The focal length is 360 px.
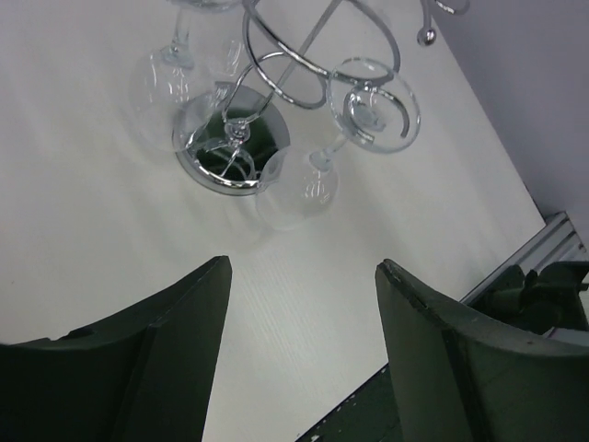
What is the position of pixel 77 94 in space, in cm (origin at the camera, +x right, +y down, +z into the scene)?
(-24.3, -13.9, 39.0)

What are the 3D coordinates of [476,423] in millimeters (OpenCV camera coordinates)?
(33, 38, 67)

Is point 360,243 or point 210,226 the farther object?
point 360,243

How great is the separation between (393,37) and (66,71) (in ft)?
1.637

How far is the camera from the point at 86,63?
403 millimetres

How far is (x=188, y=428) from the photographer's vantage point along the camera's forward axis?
3.91 inches

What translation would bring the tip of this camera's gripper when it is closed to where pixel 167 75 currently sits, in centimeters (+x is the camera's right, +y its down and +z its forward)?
(-11.0, -14.1, 14.7)

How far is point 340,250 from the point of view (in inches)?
18.84

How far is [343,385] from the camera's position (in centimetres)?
43.3

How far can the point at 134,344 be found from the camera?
0.068 meters

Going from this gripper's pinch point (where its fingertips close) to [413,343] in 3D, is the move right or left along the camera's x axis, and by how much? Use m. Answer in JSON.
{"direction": "right", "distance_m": 0.030}

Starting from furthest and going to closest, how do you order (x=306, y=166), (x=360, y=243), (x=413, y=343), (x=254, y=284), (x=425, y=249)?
(x=425, y=249) > (x=360, y=243) > (x=254, y=284) > (x=306, y=166) > (x=413, y=343)

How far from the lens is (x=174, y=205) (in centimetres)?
40.4

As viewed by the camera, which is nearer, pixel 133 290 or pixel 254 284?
pixel 133 290

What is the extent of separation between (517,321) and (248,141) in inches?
17.10

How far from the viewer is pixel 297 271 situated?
446 mm

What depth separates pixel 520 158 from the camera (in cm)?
74.1

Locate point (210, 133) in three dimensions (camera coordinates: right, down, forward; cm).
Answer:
(-10.5, -10.3, 42.4)

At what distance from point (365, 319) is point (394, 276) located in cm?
36.9

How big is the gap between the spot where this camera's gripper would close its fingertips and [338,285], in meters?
0.326

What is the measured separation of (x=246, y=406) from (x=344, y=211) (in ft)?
0.884

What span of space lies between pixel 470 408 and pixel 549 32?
0.774 meters

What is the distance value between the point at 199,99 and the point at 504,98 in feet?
2.136

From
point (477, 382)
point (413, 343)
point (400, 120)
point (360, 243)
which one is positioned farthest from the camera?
point (360, 243)

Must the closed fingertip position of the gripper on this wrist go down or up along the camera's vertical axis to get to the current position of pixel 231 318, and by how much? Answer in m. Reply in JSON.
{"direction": "down", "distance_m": 0.088}

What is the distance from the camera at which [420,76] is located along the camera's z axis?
640 mm

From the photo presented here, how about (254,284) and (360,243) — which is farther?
(360,243)
